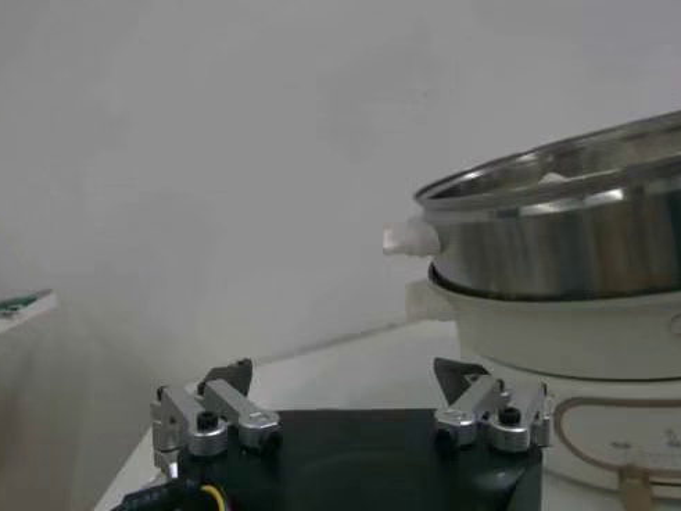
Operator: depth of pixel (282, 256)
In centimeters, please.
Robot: I'd estimate 70.6 cm.
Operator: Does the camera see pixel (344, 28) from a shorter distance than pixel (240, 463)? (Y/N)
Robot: N
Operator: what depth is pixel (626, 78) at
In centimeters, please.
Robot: Roughly 65.7 cm.
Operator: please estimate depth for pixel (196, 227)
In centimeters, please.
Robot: Roughly 69.7 cm from the viewpoint.
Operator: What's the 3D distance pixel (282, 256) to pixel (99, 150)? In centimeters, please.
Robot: Approximately 32.1 cm.
